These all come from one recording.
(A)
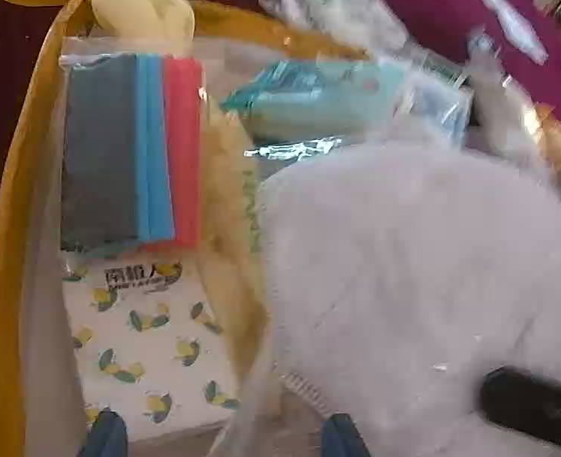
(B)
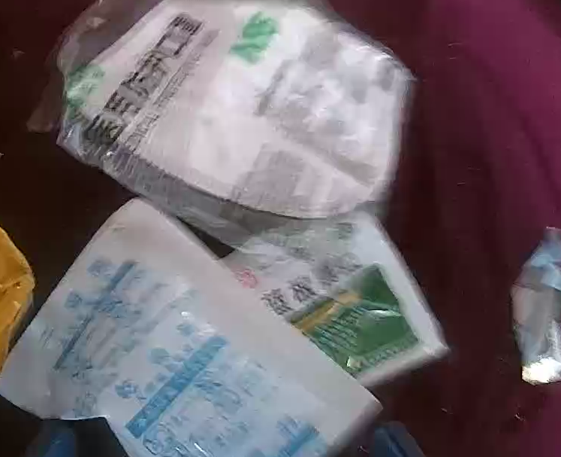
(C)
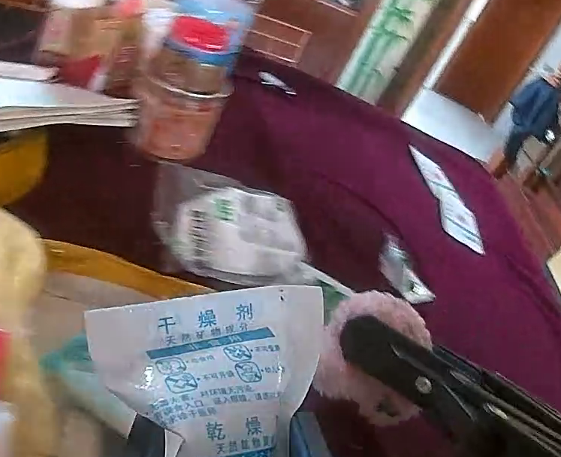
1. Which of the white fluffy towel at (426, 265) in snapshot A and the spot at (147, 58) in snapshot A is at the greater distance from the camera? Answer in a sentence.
That's the spot at (147, 58) in snapshot A.
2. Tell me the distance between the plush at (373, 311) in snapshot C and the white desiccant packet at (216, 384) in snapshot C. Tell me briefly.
About 9.2 cm.
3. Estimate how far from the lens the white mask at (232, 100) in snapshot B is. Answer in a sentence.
It's 16.8 cm away.
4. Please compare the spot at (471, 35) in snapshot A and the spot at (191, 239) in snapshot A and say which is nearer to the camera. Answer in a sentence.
The nearer one is the spot at (191, 239) in snapshot A.
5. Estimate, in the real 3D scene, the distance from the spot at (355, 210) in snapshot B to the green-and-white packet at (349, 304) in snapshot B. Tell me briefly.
approx 3.9 cm
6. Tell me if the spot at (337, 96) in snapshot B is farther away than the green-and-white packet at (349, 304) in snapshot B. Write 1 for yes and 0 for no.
1
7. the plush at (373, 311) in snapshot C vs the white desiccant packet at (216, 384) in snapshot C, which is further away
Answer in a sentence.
I'd go with the plush.
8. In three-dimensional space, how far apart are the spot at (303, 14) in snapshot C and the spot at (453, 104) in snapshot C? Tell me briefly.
approx 396.0 cm
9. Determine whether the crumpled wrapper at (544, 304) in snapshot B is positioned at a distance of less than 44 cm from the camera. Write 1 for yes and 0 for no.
1
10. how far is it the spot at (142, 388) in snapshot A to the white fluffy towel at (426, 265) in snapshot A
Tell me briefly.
Approximately 9.7 cm.
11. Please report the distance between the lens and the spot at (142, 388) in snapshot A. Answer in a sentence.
The camera is 13.3 cm from the spot at (142, 388) in snapshot A.
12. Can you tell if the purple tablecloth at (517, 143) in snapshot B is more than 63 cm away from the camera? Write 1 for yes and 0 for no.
0
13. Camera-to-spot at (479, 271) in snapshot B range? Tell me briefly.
Looks like 21.0 cm.
